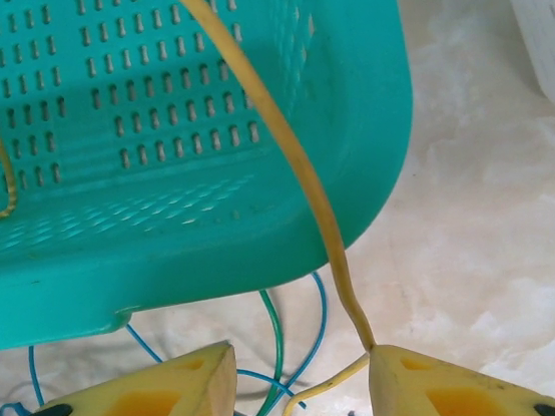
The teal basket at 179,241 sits 4.2 centimetres from the gripper's fingertips.
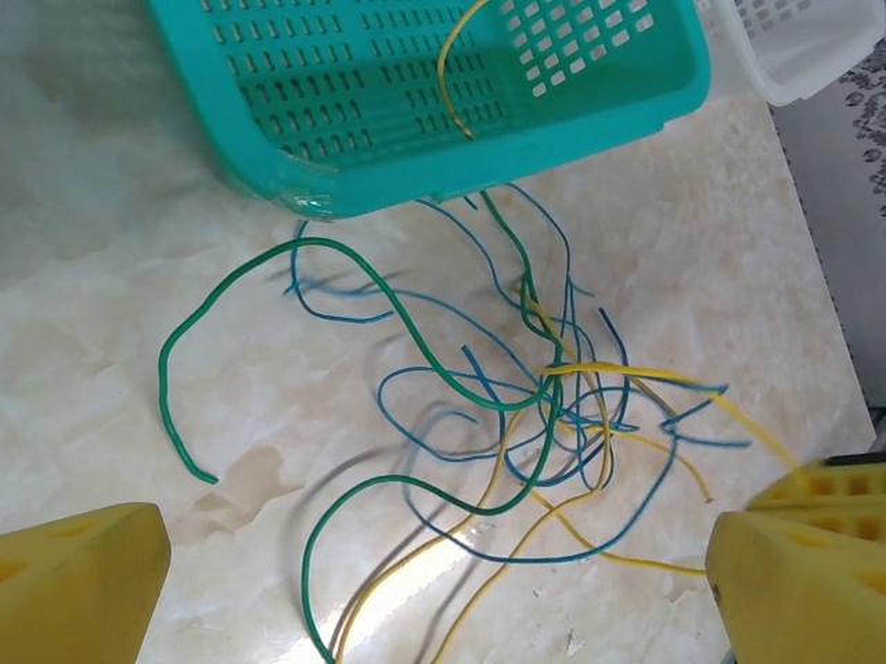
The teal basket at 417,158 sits 12.0 centimetres from the gripper's fingertips.
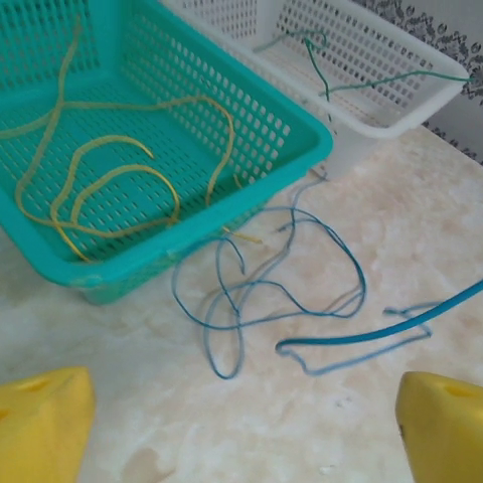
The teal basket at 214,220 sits 17.4 centimetres from the gripper's fingertips.
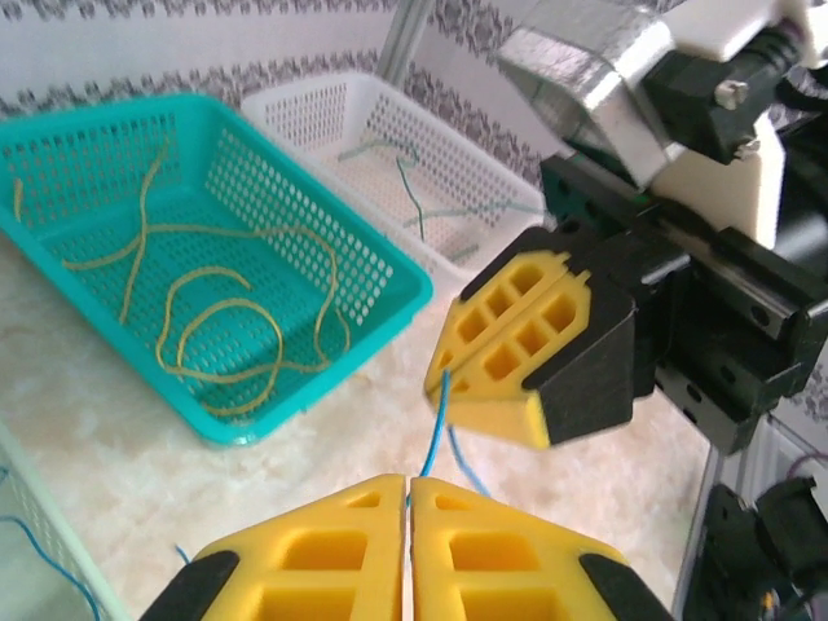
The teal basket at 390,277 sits 41.9 centimetres from the gripper's fingertips.
